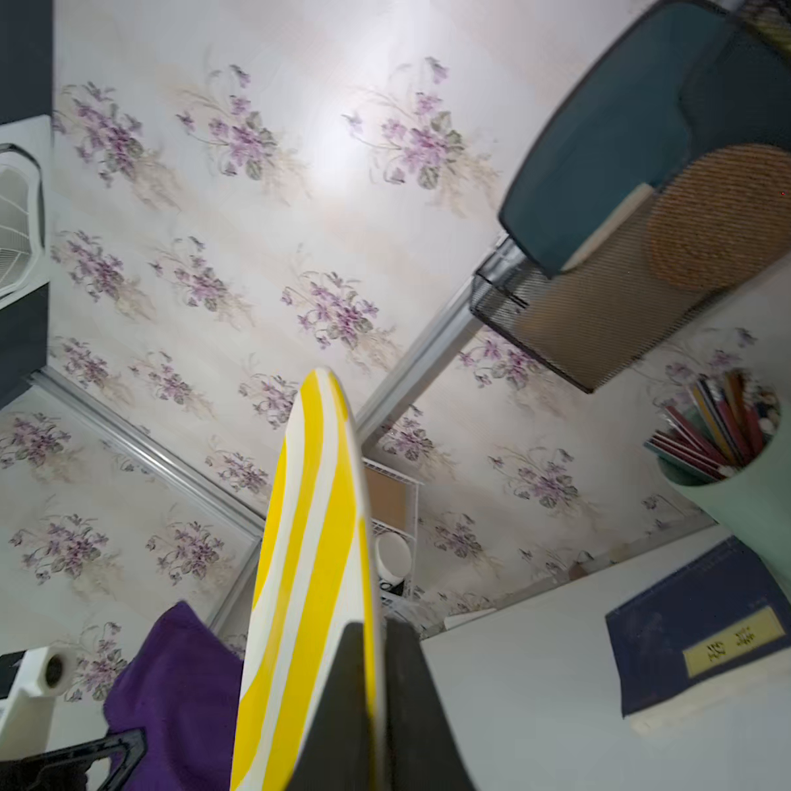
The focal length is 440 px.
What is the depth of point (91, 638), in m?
0.741
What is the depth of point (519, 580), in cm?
77.1
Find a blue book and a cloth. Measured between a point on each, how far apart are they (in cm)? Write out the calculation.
Blue book: pixel (711, 633), depth ≈ 43.9 cm
Cloth: pixel (175, 693), depth ≈ 31.8 cm
Difference across the image ≈ 47.8 cm
Depth difference = 43.9 − 31.8 = 12.1 cm
Total distance = √(difference across the image² + depth difference²) = √(47.8² + 12.1²) = 49.3 cm
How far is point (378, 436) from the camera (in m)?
0.721
